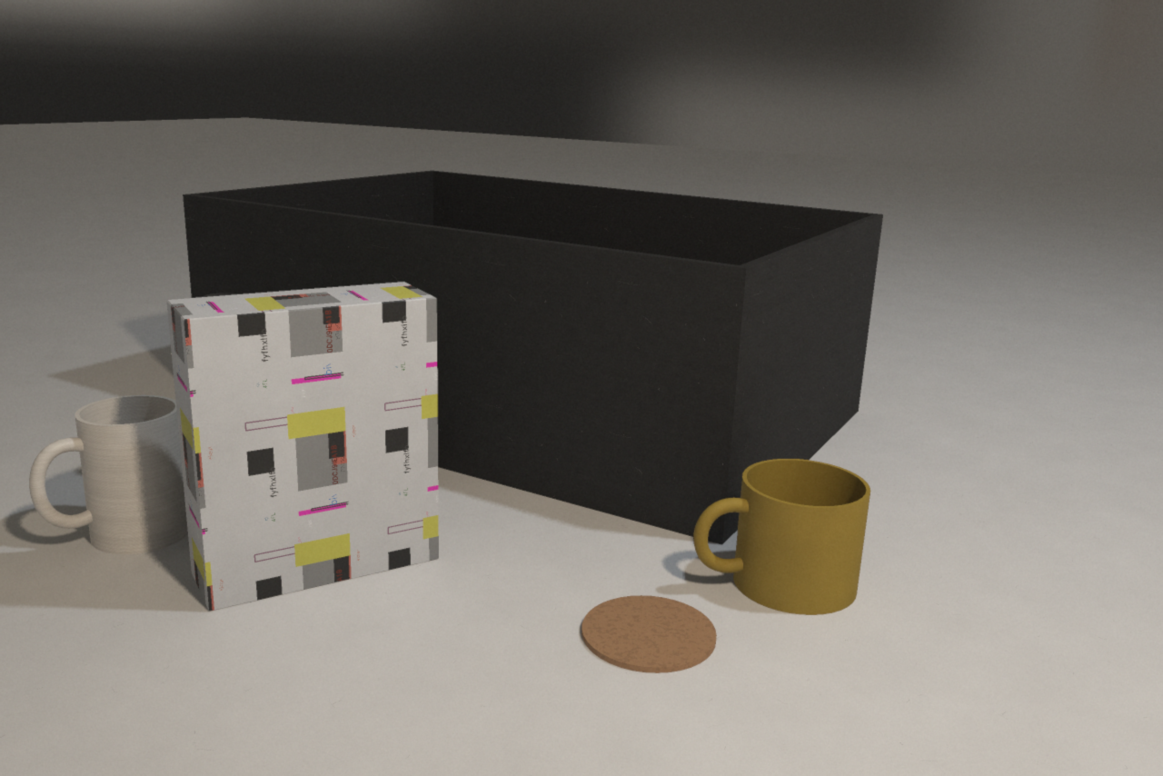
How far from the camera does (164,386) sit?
110.7 cm

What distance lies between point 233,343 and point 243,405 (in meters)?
0.041

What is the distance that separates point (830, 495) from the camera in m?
0.735

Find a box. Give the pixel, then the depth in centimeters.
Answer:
[306, 436], 65.8 centimeters

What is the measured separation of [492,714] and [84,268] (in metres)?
1.456

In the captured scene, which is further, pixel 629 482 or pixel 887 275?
pixel 887 275

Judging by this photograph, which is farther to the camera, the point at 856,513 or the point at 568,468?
the point at 568,468

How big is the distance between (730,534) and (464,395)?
0.261 metres

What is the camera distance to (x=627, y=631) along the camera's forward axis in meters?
0.645

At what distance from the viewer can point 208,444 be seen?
0.625 m

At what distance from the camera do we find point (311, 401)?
653 mm

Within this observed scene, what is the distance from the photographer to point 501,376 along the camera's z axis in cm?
84.8

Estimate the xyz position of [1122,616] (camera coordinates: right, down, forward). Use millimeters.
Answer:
(380, 160, 695)

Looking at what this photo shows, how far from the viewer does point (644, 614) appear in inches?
26.21

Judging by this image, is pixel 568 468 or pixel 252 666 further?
pixel 568 468

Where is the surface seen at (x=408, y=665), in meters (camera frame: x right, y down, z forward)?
(-0.106, 0.170, 0.606)

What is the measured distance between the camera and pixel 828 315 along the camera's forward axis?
3.045ft

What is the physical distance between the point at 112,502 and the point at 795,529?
486mm
